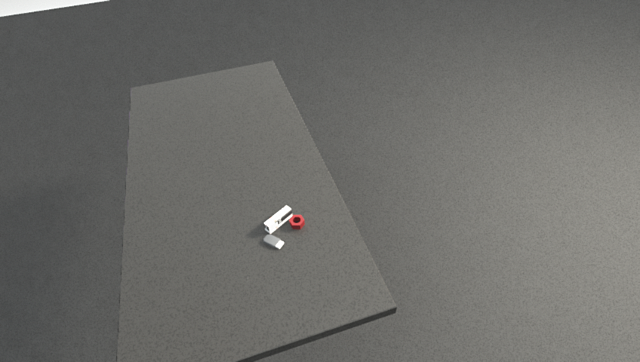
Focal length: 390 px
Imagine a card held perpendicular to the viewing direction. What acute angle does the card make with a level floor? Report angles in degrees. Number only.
45

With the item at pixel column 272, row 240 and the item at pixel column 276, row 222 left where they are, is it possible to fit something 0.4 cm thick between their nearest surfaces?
Yes

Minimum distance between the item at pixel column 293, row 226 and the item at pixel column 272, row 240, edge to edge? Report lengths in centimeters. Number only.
4.3

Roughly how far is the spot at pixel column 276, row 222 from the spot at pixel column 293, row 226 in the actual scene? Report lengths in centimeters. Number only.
4.3

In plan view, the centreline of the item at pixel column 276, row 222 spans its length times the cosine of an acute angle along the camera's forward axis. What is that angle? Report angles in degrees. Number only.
45

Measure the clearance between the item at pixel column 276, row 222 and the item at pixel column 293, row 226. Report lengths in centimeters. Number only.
1.0

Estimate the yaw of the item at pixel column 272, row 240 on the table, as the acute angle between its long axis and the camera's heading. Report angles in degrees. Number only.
57

